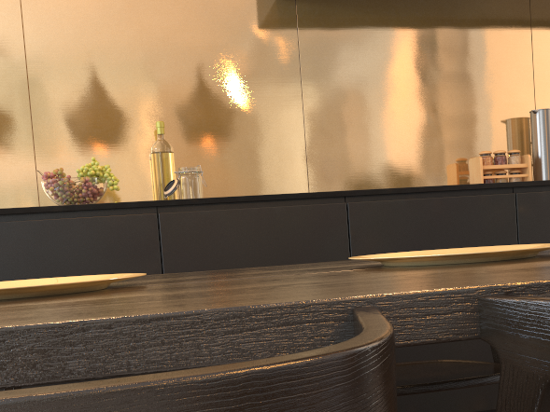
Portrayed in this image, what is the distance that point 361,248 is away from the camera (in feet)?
9.23

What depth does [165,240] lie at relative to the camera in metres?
2.70

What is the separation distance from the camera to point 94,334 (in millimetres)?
645

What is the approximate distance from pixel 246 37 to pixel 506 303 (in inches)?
116

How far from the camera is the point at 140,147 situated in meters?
3.41

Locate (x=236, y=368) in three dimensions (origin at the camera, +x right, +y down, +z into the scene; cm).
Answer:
(-2, 8, 39)

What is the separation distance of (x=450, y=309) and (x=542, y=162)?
3.02 metres

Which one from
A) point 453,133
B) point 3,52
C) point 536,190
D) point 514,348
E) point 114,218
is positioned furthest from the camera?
point 453,133

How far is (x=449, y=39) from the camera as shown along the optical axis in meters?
3.66

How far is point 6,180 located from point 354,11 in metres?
1.57

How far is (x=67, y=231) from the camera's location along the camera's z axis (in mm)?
2654

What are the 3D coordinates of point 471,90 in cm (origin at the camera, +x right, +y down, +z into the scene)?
(87, -51, 366)

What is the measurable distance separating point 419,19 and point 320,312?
3.15 metres

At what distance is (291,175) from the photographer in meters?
3.50

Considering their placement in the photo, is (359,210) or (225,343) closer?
(225,343)

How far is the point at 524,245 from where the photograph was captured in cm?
140

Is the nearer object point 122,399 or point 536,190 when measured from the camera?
point 122,399

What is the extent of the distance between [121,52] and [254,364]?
3.15m

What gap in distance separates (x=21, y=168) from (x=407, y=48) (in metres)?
1.67

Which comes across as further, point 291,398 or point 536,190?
point 536,190

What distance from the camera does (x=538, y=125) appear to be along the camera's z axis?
3541 millimetres

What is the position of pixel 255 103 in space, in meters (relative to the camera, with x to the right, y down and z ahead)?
(-0.08, -0.42, 3.49)

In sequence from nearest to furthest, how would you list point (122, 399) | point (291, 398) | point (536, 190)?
1. point (122, 399)
2. point (291, 398)
3. point (536, 190)
